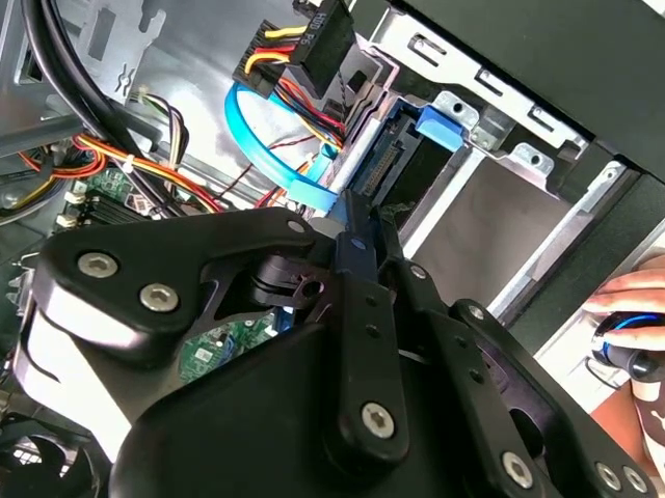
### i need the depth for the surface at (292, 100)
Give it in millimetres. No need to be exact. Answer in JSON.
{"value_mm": 161}

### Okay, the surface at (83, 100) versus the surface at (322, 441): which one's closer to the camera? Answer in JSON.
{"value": "surface at (322, 441)"}

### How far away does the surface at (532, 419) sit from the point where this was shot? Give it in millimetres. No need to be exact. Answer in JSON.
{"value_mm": 92}

